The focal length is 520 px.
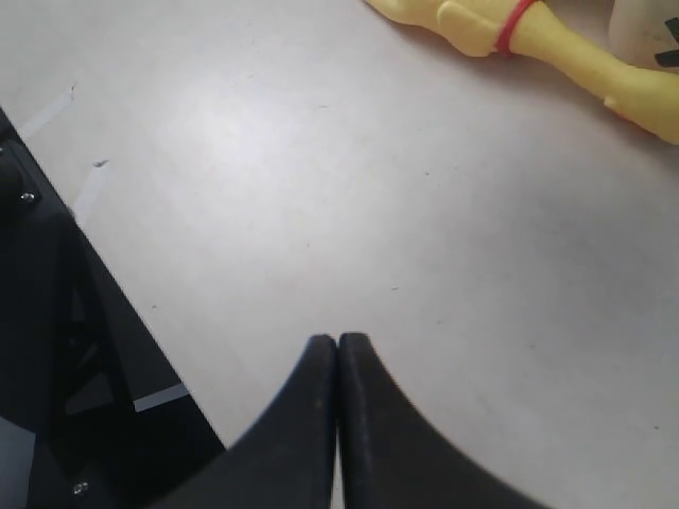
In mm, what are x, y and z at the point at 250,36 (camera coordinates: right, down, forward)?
(-84, -189, 508)

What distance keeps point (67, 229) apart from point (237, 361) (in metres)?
0.208

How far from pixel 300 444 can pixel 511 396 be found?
0.986 ft

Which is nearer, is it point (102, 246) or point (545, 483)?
point (545, 483)

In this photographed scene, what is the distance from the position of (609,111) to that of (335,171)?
0.693 ft

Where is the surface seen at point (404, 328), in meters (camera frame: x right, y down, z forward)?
(0.048, 0.068, 0.371)

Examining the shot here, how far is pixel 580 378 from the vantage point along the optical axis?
0.334 meters

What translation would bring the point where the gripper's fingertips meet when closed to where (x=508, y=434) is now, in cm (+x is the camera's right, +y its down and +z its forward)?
(10.8, 9.5, 21.2)

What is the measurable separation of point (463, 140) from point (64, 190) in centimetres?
36.5

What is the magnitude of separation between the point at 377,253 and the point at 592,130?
0.602 ft

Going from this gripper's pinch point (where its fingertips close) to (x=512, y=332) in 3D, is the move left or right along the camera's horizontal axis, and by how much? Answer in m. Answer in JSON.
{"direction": "right", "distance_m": 0.118}

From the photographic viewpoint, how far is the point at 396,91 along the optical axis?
0.445 metres

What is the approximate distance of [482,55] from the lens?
1.357ft

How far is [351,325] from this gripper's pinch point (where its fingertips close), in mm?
264

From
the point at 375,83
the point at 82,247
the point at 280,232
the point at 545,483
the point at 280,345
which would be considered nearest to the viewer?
the point at 545,483

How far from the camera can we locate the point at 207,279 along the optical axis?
423 millimetres

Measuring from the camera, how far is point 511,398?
0.339 meters

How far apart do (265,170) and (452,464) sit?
39.6cm

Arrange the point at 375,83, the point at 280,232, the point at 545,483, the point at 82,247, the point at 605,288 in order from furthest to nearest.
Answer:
the point at 82,247
the point at 375,83
the point at 280,232
the point at 605,288
the point at 545,483

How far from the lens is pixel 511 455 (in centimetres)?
32.8

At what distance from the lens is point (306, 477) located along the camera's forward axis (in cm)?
6.4

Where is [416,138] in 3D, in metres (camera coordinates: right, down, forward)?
(0.064, -0.076, 0.424)

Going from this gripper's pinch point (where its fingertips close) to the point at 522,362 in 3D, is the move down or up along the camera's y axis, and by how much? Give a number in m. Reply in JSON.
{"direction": "down", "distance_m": 0.053}

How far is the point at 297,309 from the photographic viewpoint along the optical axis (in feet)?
1.298

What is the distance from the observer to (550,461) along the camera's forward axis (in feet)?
1.055

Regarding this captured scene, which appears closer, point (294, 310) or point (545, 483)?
point (545, 483)

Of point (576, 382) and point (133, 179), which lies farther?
point (133, 179)
